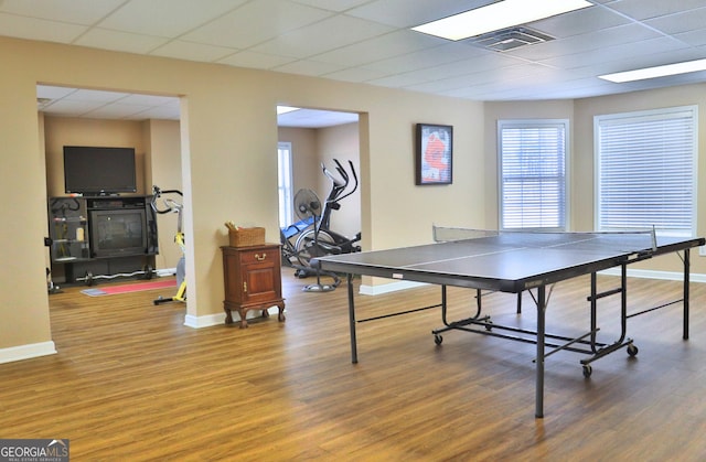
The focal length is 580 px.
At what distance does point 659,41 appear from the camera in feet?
16.0

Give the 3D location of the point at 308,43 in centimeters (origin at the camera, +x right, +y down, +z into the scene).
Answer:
(-36, -151, 464)

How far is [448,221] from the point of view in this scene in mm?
7668

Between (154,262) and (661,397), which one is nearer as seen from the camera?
(661,397)

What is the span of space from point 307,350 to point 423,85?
3.61m

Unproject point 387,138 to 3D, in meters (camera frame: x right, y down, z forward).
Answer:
(0.41, -1.10, 6.88)

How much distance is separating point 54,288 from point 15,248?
3.61 metres

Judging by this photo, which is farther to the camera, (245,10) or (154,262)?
(154,262)

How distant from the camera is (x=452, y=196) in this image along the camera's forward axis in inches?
303

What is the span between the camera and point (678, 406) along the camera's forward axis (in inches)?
123

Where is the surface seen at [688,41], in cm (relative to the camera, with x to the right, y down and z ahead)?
(286, -161, 492)

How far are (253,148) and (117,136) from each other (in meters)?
4.17

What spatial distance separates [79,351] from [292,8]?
10.1 feet

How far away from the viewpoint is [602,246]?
13.5ft

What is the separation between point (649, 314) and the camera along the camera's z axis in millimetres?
5305

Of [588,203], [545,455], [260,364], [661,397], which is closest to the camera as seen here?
[545,455]

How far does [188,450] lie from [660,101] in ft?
23.1

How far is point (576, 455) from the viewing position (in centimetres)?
258

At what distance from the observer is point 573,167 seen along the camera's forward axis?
8.20 meters

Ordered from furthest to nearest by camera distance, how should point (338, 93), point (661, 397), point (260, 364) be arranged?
point (338, 93)
point (260, 364)
point (661, 397)

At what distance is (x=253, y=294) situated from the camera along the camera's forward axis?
5.34 m

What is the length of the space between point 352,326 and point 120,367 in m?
1.68

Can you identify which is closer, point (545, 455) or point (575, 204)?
point (545, 455)
